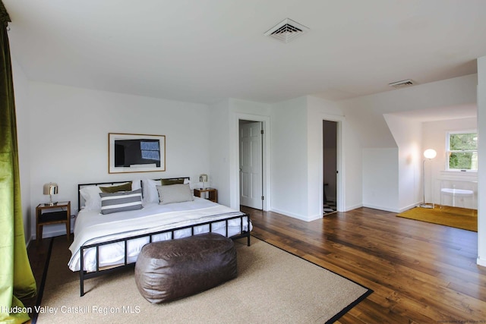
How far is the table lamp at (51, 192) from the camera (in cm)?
371.0
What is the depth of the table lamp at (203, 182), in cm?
530.9
